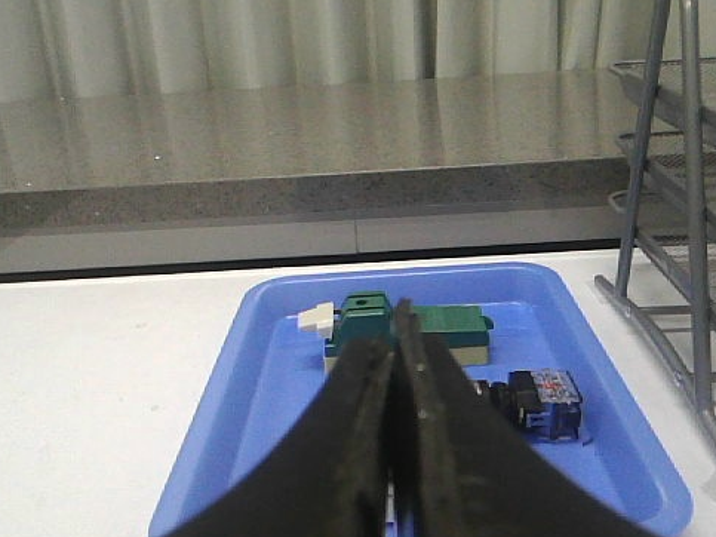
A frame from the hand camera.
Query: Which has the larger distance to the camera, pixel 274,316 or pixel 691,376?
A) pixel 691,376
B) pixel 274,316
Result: B
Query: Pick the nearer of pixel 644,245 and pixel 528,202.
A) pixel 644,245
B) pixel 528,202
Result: A
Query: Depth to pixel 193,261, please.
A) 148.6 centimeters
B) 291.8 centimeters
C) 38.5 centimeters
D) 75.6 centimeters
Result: D
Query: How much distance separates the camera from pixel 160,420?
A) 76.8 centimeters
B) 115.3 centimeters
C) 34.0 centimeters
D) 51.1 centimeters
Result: D
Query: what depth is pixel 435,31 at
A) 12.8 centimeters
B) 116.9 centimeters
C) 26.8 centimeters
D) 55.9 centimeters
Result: B
